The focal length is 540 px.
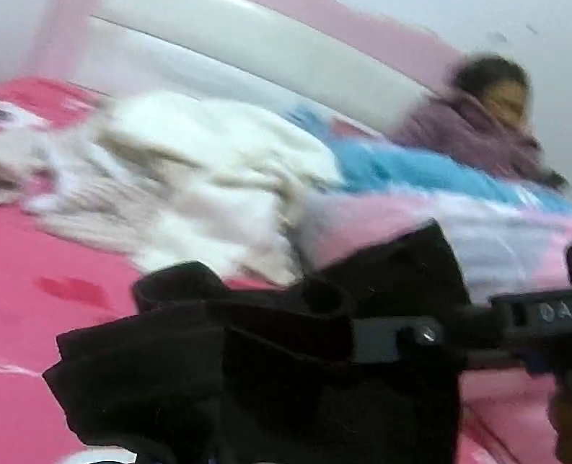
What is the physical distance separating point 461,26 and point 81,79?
1.152 m

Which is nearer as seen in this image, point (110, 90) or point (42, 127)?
point (42, 127)

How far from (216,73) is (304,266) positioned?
0.787 m

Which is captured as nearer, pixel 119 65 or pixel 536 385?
pixel 536 385

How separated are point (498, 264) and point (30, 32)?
1364 millimetres

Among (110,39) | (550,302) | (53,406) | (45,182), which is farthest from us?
(110,39)

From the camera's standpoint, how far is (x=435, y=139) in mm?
1306

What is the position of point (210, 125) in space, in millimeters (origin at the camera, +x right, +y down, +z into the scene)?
(-105, -157, 772)

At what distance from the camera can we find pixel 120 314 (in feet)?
1.668

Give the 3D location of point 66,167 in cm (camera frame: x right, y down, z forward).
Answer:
(-29.0, -9.3, 68.1)

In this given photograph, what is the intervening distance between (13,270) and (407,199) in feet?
1.656

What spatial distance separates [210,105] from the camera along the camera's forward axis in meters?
0.802

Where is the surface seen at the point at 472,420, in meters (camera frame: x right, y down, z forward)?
(0.243, 0.225, 0.623)

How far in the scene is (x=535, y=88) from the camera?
5.560ft

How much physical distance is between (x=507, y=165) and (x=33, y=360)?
1184mm

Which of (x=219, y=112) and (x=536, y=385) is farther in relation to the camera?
(x=219, y=112)

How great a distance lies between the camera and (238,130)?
0.793 m

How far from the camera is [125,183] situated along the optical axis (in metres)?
0.696

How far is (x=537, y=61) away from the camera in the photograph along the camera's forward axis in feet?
5.459

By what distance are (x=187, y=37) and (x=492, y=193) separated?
927 mm

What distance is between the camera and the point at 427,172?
851 millimetres

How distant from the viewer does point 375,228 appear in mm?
728

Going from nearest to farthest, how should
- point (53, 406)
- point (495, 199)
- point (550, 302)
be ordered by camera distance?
point (550, 302) < point (53, 406) < point (495, 199)
